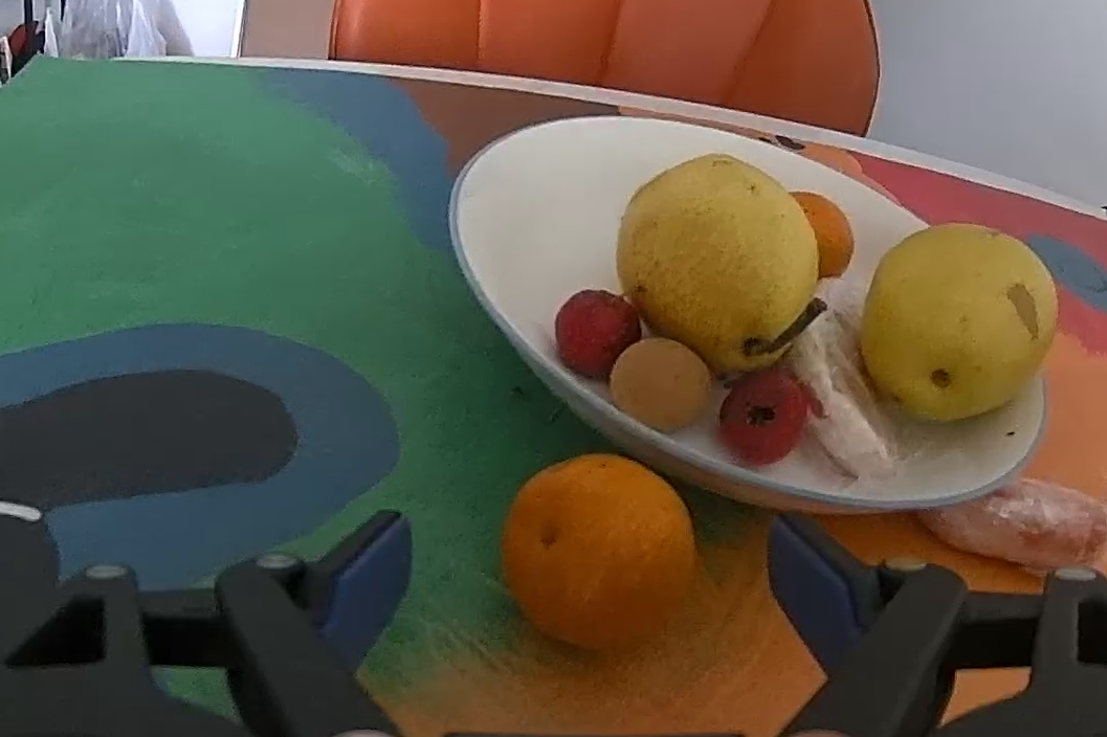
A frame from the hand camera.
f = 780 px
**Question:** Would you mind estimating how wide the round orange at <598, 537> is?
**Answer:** 4.0cm

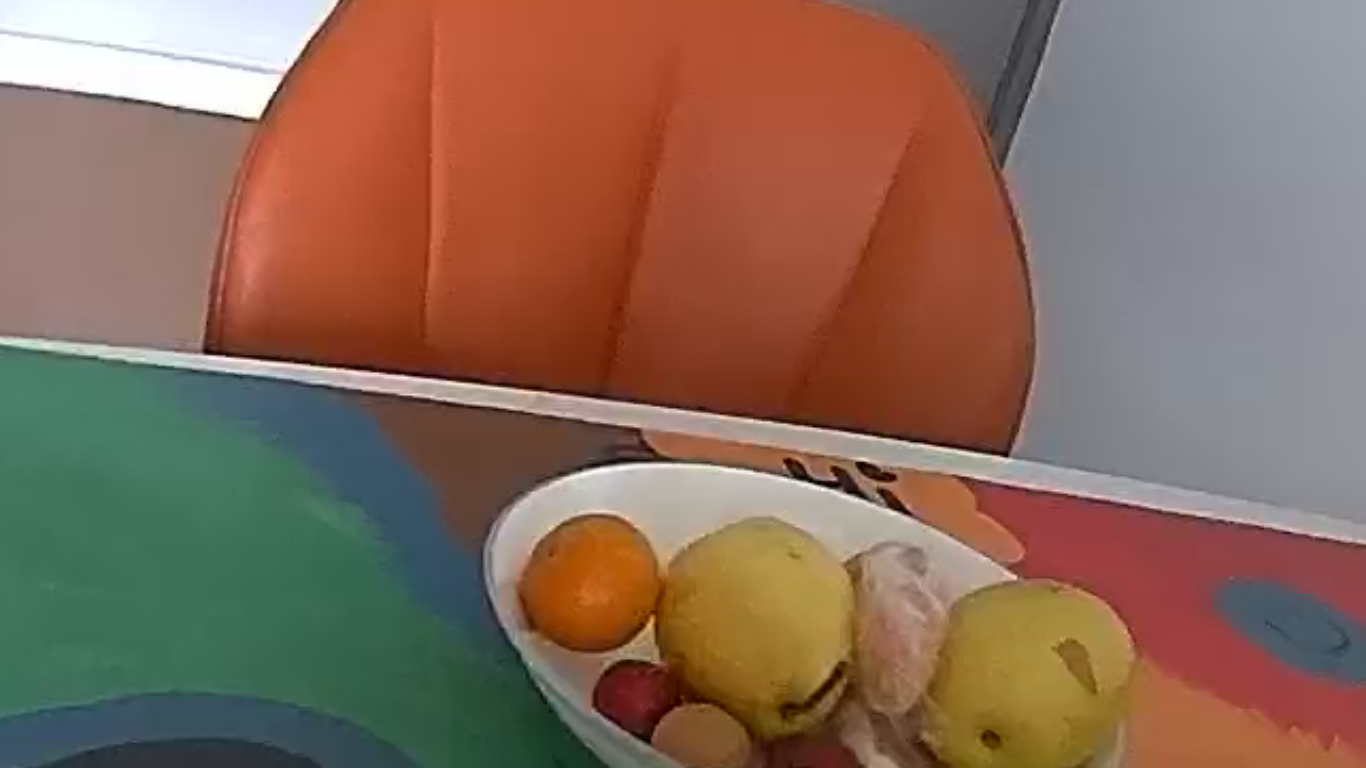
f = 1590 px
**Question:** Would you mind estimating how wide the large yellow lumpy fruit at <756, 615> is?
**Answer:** 6.2cm

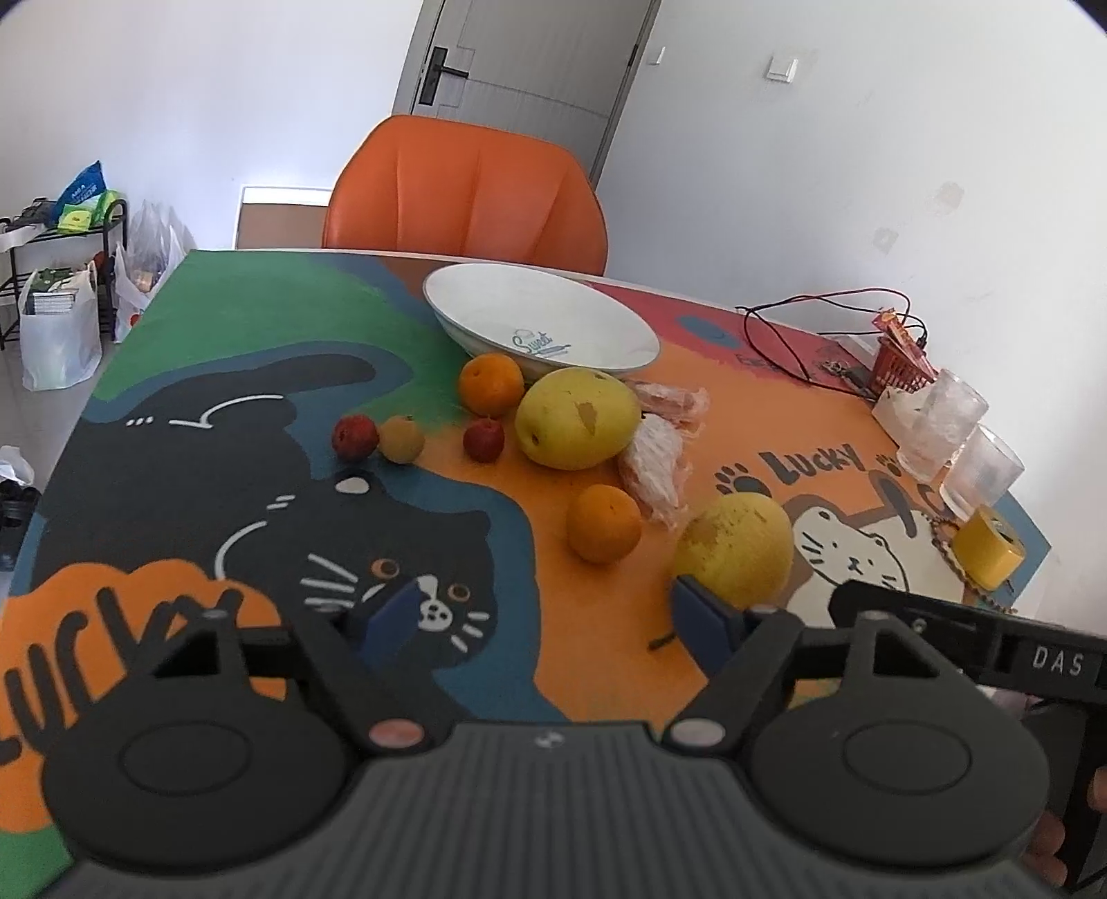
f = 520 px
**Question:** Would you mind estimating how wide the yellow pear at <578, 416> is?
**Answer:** 7.4cm

